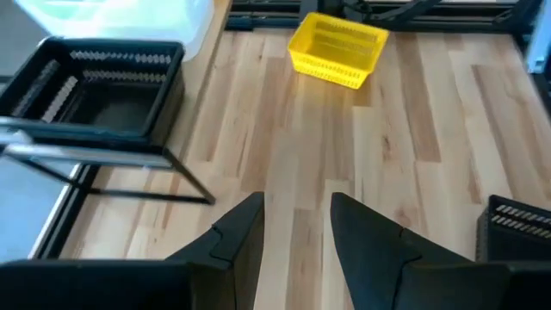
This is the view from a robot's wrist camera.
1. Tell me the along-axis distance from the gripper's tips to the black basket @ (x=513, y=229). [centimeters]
Estimated 21.7 cm.
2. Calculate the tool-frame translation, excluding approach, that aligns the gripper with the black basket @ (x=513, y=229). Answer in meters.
Move 0.304 m right and 0.160 m down.
